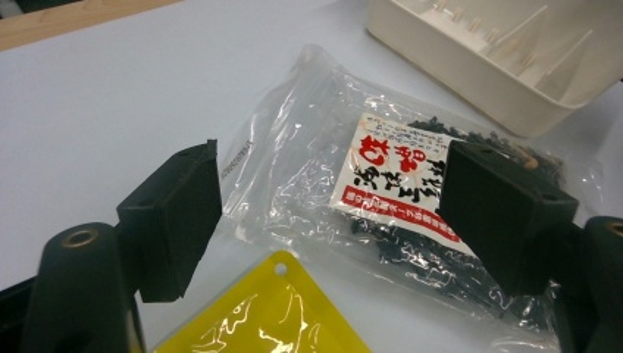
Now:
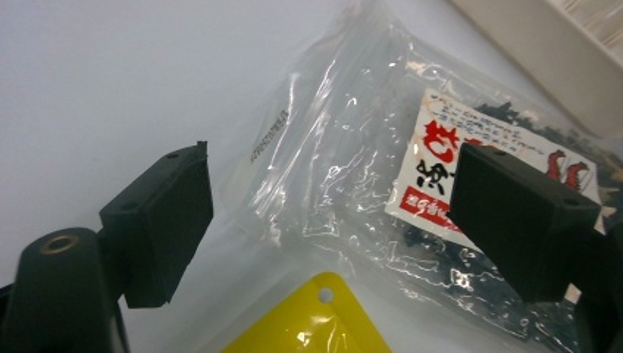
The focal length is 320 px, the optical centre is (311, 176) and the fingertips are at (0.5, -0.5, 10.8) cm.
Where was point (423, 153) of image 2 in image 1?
[359, 160]
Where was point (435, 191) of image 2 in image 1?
[369, 188]
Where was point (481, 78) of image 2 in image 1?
[412, 101]
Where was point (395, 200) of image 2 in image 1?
[336, 197]
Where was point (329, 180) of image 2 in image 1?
[283, 185]
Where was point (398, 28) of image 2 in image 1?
[340, 71]
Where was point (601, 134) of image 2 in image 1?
[521, 134]
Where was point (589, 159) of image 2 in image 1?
[505, 153]
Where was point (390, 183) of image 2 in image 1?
[332, 184]
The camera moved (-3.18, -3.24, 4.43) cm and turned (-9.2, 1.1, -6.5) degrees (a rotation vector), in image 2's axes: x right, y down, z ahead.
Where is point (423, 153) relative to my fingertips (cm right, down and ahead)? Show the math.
In image 1: (359, 160)
Lens distortion: small
Corrected for the turn = (359, 160) rotated by (9.2, -1.1, 6.5) degrees = (358, 113)
Disparity in x = 358 - 423 = -65 px
Pixels from centre = 358 - 311 = 47 px
Depth = (focal length * move right - pixels from centre * move ahead) / disparity = (320 * (-3.18) - 47 * 4.43) / (-65) = (-1017.6 - 208.21) / (-65) = -1225.81 / (-65) = 18.9 cm
Right of the camera = (x - centre x) * depth / focal length = (423 - 311) * 18.9 / 320 = 6.6 cm
Down from the camera = (y - centre y) * depth / focal length = (153 - 176) * 18.9 / 320 = -1.4 cm
Offset = (right, down, depth) - fingertips = (6.6, -1.4, 18.9) - (0.5, -0.5, 10.8) = (6.1, -0.9, 8.1) cm
Between the fingers? no
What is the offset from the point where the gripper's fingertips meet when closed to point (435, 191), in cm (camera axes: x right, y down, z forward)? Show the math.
In image 1: (369, 188)
Lens distortion: small
Corrected for the turn = (369, 188) rotated by (9.2, -1.1, 6.5) degrees = (364, 143)
Disparity in x = 364 - 435 = -71 px
Pixels from centre = 364 - 311 = 53 px
Depth = (focal length * move right - pixels from centre * move ahead) / disparity = (320 * (-3.18) - 53 * 4.43) / (-71) = (-1017.6 - 234.79) / (-71) = -1252.39 / (-71) = 17.6 cm
Right of the camera = (x - centre x) * depth / focal length = (435 - 311) * 17.6 / 320 = 6.8 cm
Down from the camera = (y - centre y) * depth / focal length = (191 - 176) * 17.6 / 320 = 0.8 cm
Offset = (right, down, depth) - fingertips = (6.8, 0.8, 17.6) - (0.5, -0.5, 10.8) = (6.3, 1.3, 6.8) cm
Between the fingers? no
